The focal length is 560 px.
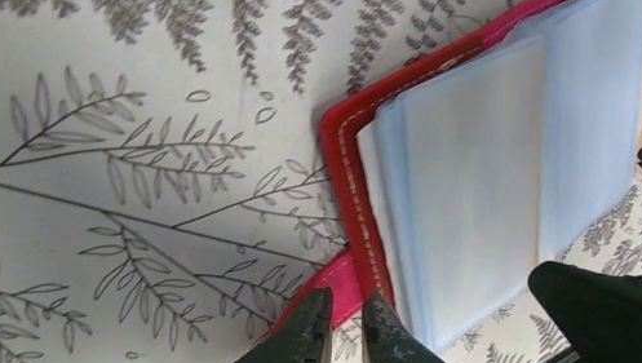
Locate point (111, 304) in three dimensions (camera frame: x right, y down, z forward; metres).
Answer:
(-0.044, 0.026, 0.118)

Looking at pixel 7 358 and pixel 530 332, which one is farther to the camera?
pixel 530 332

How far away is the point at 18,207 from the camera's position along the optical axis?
10.3 cm

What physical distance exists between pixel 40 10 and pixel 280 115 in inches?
2.05

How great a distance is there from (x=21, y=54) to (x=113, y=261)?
4.2 centimetres

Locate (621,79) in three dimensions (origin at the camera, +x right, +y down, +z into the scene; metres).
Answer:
(0.117, -0.039, 0.211)

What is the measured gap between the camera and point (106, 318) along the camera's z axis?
118 millimetres

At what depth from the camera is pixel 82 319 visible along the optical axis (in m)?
0.115

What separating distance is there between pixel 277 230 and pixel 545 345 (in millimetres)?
181

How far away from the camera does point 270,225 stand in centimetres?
13.8

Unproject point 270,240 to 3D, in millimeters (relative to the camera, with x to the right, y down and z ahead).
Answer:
(-12, 15, 139)

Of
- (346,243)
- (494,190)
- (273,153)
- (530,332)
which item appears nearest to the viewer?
(273,153)

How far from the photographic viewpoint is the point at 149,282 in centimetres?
12.2

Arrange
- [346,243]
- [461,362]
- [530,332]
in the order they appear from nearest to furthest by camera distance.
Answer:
[346,243], [461,362], [530,332]

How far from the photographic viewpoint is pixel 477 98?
0.160m

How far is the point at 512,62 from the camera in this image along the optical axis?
0.544ft

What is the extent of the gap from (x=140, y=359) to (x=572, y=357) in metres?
0.247

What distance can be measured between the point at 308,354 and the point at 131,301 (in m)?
0.046

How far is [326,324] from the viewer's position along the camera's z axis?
0.121 metres

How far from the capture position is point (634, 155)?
23.8 centimetres

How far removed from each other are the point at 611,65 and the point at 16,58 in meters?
0.193

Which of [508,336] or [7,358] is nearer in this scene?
[7,358]
